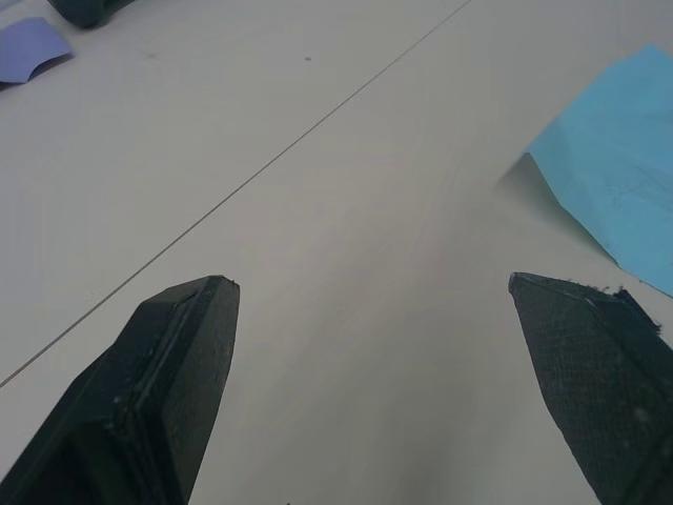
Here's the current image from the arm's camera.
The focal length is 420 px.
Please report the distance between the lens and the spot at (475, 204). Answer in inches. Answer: ~8.6 in
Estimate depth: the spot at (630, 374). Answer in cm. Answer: ~6.1 cm
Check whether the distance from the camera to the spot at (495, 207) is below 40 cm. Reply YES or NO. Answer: YES
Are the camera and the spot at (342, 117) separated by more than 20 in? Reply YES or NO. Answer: NO
